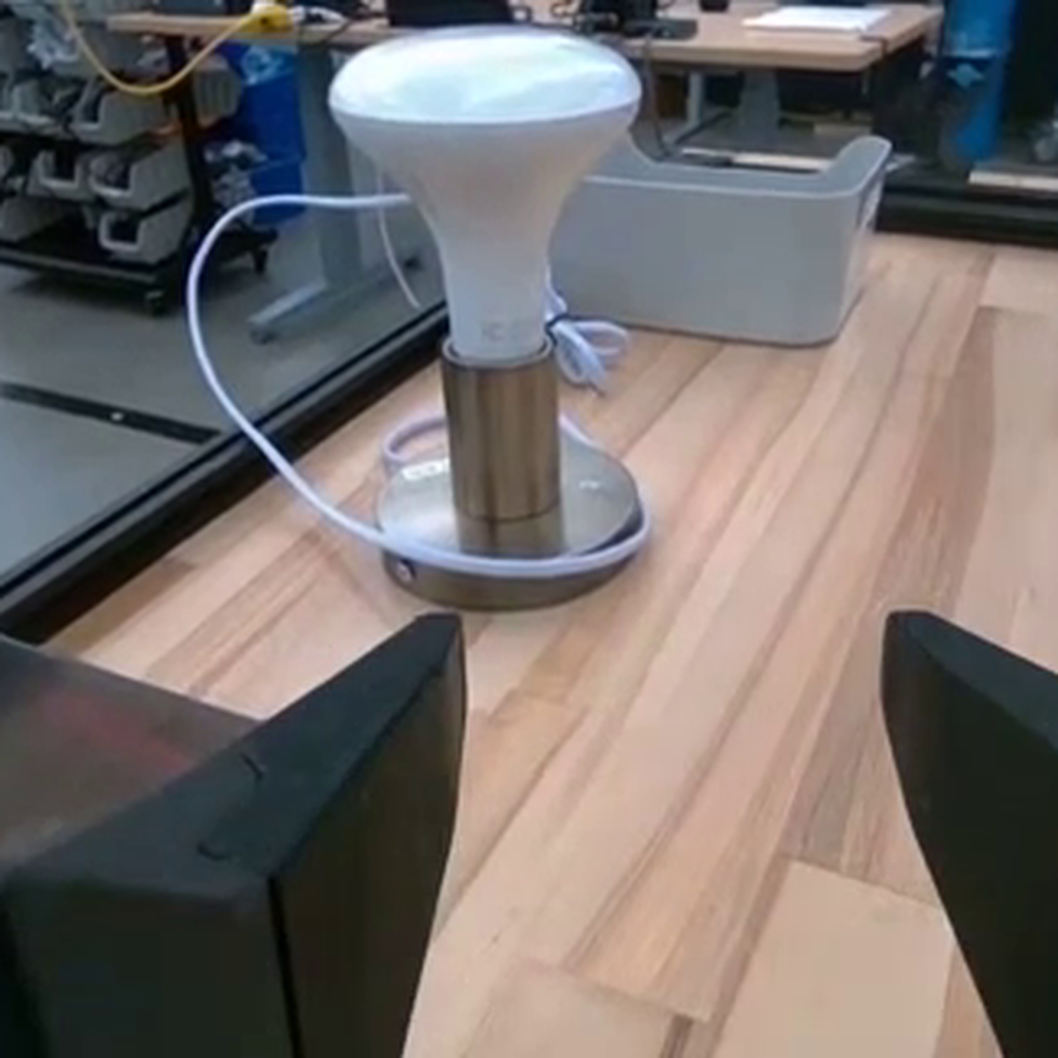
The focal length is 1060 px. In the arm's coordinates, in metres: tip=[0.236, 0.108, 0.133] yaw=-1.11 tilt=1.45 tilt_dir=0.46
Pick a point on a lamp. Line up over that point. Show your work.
Lamp: pixel (483, 112)
Spot straight below the gripper: below the image
Gap right in the image ≈ -0.040 m
Gap up in the image ≈ 0.217 m
Image right, in the arm's axes = (cos(yaw), sin(yaw)) = (cos(-1.11), sin(-1.11)) = (0.445, -0.896)
Image up, in the arm's axes = (-sin(yaw), cos(yaw)) = (0.896, 0.445)
Move = gap right × image right + gap up × image up = -0.040 × (0.445, -0.896) + 0.217 × (0.896, 0.445) = (0.177, 0.132) m
Target = tip + move = (0.236, 0.108) + (0.177, 0.132) = (0.413, 0.240) m
Distance to move = √(0.177² + 0.132²) = 0.221 m
Lined up to begin with (within 0.02 m)? 0.221 ≥ 0.02, so no
